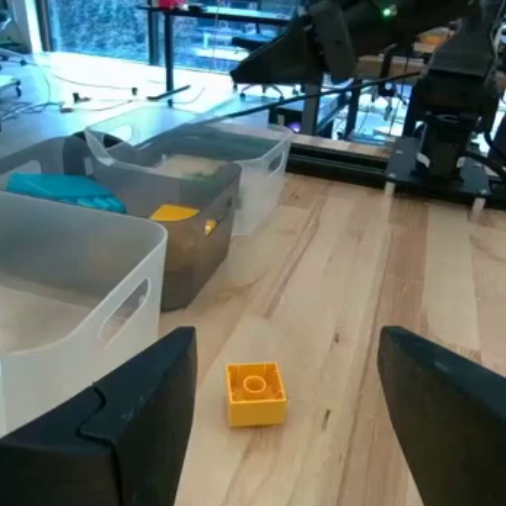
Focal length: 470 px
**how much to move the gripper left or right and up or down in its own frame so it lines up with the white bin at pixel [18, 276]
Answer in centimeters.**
In the tool frame, pointing the fingers straight at the white bin at pixel [18, 276] calls for a shift of 19.8 centimeters left and 8.0 centimeters down.

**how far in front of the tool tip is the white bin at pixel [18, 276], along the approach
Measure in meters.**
The white bin at pixel [18, 276]: 0.253 meters.

